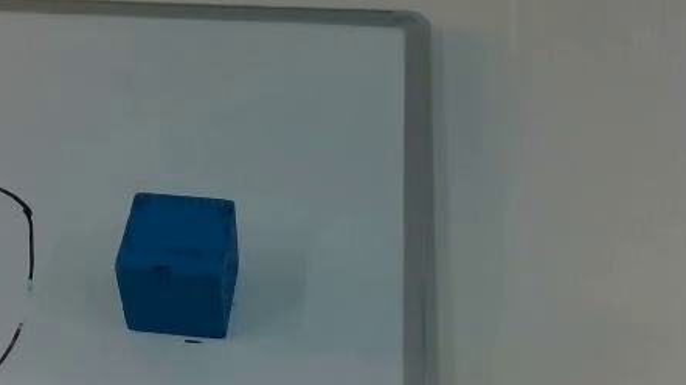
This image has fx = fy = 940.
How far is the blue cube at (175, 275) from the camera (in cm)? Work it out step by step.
Actual size ≈ 6.7 cm
Endpoints: (171, 334), (182, 197)
Size in pixels = √((182 - 171)² + (334 - 197)²) = 137 px
Depth = focal length · actual size / size in pixels = 940 · 6.7 / 137 = 46.0 cm
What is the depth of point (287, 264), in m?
0.493
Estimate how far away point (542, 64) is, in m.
0.598
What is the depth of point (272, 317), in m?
0.471
